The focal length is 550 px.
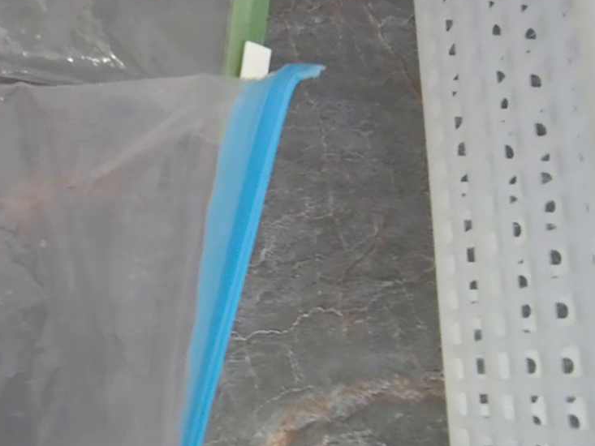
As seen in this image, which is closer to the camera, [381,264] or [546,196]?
[546,196]

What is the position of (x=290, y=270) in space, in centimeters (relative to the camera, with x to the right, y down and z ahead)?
(-0.4, 1.6, 19.8)

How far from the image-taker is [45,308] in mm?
160

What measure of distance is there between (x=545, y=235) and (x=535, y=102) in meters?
0.033

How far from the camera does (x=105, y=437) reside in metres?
0.158

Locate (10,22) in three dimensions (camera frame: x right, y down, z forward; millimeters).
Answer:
(-97, -65, 175)

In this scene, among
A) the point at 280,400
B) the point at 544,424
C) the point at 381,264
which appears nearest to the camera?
the point at 544,424

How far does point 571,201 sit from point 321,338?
83mm

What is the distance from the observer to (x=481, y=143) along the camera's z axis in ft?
0.632

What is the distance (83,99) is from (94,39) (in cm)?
2.1

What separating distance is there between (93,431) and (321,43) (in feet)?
0.516

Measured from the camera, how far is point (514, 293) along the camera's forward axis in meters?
0.171

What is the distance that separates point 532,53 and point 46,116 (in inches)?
5.59

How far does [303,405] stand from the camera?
0.188 m

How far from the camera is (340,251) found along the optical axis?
0.680ft

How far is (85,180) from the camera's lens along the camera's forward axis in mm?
175

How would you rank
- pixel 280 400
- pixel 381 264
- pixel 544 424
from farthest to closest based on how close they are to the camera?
1. pixel 381 264
2. pixel 280 400
3. pixel 544 424

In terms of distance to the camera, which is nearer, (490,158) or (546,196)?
(546,196)

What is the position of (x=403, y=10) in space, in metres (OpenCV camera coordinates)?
(0.037, -0.076, 0.242)

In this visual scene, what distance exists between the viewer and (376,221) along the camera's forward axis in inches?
8.48

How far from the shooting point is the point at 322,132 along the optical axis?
0.216 m

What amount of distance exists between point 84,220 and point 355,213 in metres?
0.098

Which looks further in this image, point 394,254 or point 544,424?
point 394,254
